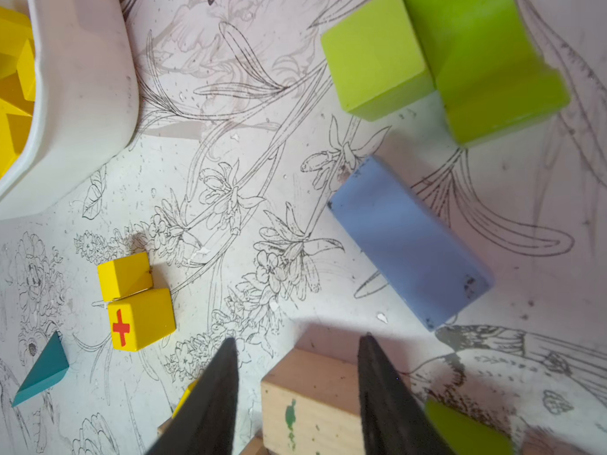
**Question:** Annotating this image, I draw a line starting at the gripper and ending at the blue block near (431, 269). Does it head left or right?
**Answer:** right

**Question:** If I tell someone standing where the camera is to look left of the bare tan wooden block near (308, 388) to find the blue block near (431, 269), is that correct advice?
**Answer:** no

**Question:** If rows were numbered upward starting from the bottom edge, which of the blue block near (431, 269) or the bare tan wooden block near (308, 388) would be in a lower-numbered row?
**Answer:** the bare tan wooden block

